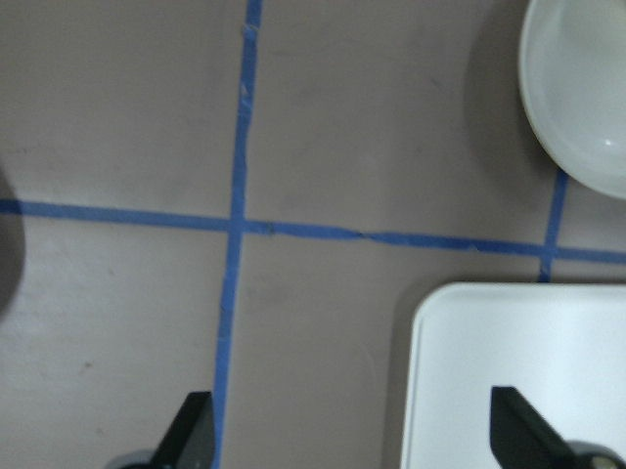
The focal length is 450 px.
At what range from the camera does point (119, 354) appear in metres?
0.321

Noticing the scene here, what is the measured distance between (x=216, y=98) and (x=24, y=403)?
0.252 m

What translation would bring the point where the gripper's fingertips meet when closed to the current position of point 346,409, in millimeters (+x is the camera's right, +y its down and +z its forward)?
(12, 77, 188)

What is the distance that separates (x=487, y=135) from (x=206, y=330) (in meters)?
0.246

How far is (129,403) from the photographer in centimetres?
32.7

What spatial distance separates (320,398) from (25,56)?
1.009ft

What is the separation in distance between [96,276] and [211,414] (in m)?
0.206

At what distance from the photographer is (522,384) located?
0.360 metres

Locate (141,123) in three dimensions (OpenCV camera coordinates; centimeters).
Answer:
(-11.5, -7.3, 30.0)

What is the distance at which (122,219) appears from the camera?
1.010ft

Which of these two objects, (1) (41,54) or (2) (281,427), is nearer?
(1) (41,54)

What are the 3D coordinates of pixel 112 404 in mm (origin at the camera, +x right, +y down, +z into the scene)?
(-145, 122, 326)

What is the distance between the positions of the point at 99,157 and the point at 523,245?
31.0cm

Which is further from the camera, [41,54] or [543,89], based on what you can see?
[543,89]

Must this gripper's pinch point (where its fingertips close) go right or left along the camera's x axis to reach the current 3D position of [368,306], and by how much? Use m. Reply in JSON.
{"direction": "right", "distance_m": 0.028}

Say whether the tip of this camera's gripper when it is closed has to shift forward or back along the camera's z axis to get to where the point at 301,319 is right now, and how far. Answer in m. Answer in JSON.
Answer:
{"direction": "forward", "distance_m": 0.173}

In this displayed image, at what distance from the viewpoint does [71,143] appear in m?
0.297

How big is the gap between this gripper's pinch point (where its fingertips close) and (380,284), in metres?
0.181

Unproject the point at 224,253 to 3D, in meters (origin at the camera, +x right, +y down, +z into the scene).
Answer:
(-0.064, 0.013, 0.319)

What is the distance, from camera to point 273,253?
0.323m

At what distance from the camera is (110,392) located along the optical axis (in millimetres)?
325

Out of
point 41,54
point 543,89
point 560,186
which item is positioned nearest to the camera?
point 41,54

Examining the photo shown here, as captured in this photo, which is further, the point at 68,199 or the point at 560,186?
the point at 560,186

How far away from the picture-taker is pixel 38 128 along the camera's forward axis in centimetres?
29.3

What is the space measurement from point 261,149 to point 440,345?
0.650 ft

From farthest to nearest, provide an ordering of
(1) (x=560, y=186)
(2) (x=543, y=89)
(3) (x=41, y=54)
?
(1) (x=560, y=186)
(2) (x=543, y=89)
(3) (x=41, y=54)

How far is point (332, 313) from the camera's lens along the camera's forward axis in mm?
335
